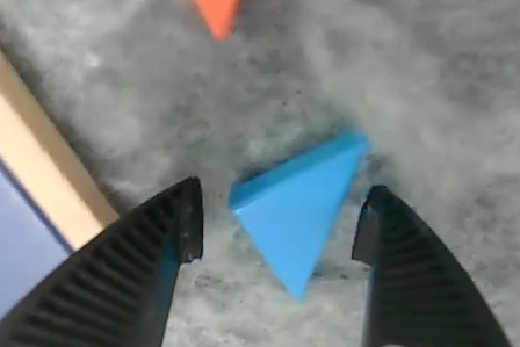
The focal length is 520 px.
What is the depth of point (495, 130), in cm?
11.7
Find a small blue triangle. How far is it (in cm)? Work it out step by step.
Location: (286, 207)
Opposite edges: (247, 181), (334, 219)
Size in pixels = √((334 − 247)² + (219 − 181)²) = 95 px
Real size ≈ 2.2 cm
Distance from the camera = focal length × real size / size in pixels = 520 × 2.2 / 95 = 12.0 cm
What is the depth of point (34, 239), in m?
0.122
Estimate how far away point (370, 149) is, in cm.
12.1
